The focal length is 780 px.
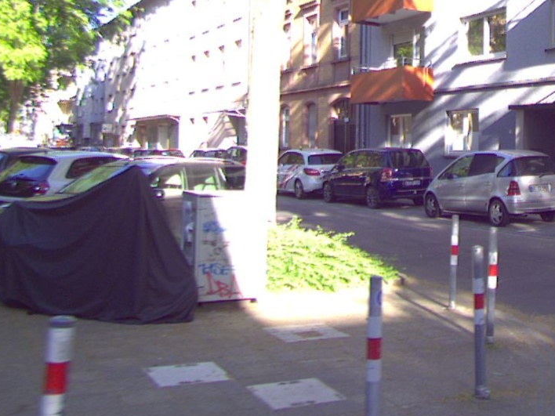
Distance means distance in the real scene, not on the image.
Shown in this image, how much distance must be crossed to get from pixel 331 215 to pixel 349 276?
10280 mm

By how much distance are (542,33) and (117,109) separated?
55.1m

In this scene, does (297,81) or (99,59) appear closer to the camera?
(297,81)

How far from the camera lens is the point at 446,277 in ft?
33.9

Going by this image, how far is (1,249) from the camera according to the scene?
26.1 ft

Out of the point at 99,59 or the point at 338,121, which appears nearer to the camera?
the point at 338,121

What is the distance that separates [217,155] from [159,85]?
1746 inches

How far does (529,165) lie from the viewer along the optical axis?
52.3ft

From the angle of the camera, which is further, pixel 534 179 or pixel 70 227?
pixel 534 179

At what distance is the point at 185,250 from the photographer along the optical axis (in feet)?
27.0

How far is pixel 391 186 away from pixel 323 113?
1191 centimetres

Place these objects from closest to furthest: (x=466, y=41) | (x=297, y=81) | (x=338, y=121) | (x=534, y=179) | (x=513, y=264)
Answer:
(x=513, y=264), (x=534, y=179), (x=466, y=41), (x=338, y=121), (x=297, y=81)

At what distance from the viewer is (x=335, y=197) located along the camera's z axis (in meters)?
23.7

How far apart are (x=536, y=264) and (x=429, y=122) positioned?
46.3 ft

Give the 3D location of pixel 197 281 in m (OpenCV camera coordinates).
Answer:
(-0.68, 0.63, 7.42)

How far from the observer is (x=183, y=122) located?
5094 centimetres

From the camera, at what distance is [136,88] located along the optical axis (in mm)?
62755

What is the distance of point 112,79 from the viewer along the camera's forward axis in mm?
71546

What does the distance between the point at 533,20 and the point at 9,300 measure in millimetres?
15869

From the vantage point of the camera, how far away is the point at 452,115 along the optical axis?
931 inches

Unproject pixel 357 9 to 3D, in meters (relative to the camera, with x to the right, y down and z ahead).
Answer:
(2.73, -6.58, 26.62)

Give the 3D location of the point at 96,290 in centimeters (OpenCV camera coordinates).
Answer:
(-154, 68, 748)

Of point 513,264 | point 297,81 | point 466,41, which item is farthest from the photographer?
point 297,81
